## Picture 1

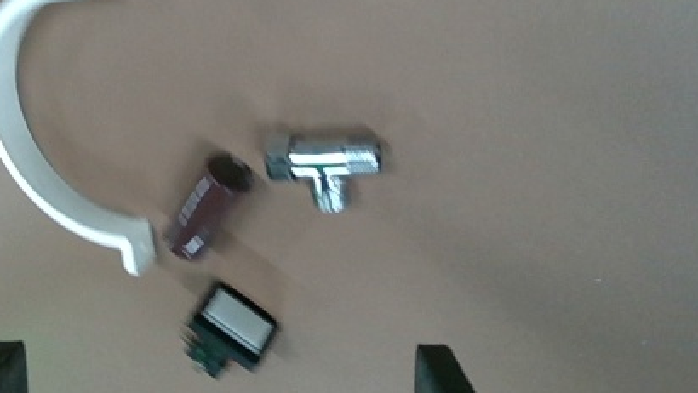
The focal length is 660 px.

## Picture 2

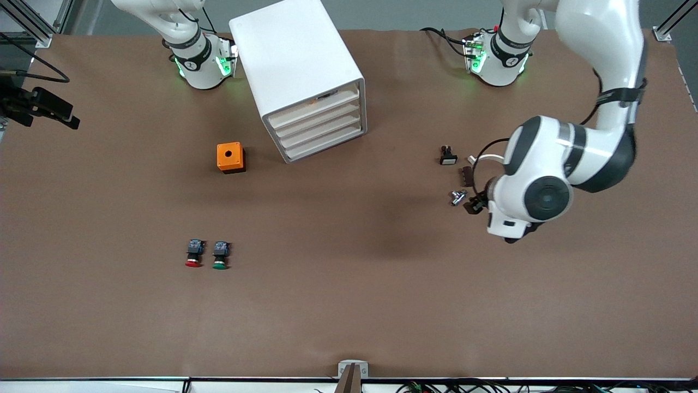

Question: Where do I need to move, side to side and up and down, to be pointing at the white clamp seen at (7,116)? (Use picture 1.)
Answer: 5.8 inches to the left, 2.0 inches up

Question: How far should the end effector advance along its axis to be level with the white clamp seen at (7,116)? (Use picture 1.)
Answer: 9.6 inches

